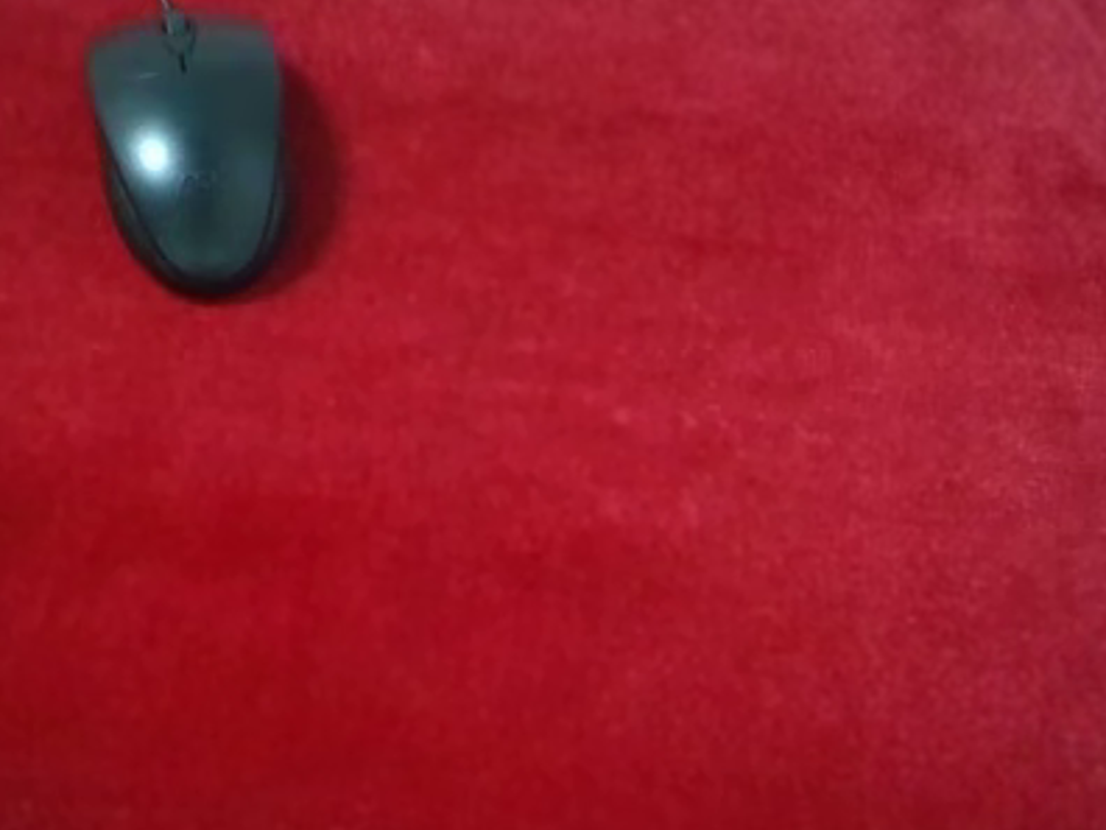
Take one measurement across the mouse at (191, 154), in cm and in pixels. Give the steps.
True size ~ 5.0 cm
Edge pixels: (106, 170), (282, 139)
Size in pixels = sqrt((282 - 106)**2 + (170 - 139)**2) = 179 px
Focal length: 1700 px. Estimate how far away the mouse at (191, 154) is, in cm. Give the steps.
Depth = focal length * true size / size in pixels = 1700 * 5.0 / 179 = 47.5 cm
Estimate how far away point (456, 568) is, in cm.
42.6
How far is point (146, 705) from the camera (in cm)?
40.0
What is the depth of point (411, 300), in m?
0.48
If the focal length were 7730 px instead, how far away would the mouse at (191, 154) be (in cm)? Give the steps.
Depth = focal length * true size / size in pixels = 7730 * 5.0 / 179 = 215.9 cm
